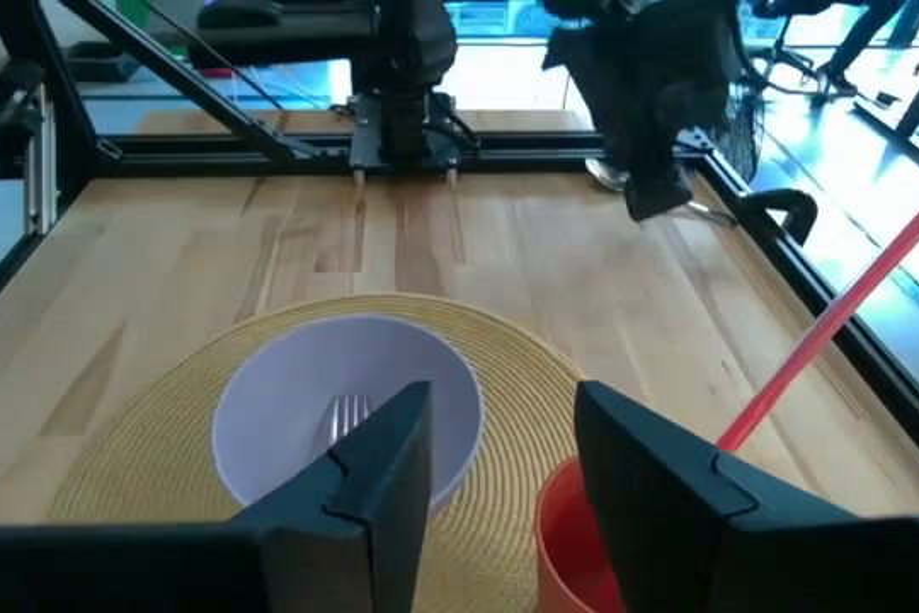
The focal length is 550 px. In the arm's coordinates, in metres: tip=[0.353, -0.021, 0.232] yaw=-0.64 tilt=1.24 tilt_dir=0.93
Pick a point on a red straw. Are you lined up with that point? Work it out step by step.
Red straw: pixel (833, 324)
Going straight down, the gripper lands: below the image
Gap right in the image: about 0.130 m
Gap up in the image: about 0.083 m
Image right, in the arm's axes = (cos(yaw), sin(yaw)) = (cos(-0.64), sin(-0.64)) = (0.802, -0.597)
Image up, in the arm's axes = (-sin(yaw), cos(yaw)) = (0.597, 0.802)
Move = gap right * image right + gap up * image up = 0.130 * (0.802, -0.597) + 0.083 * (0.597, 0.802) = (0.154, -0.011) m
Target = tip + move = (0.353, -0.021) + (0.154, -0.011) = (0.507, -0.032) m
Distance to move = sqrt(0.154^2 + (-0.011)^2) = 0.154 m
Lined up (within 0.02 m)? 0.154 >= 0.02, so no
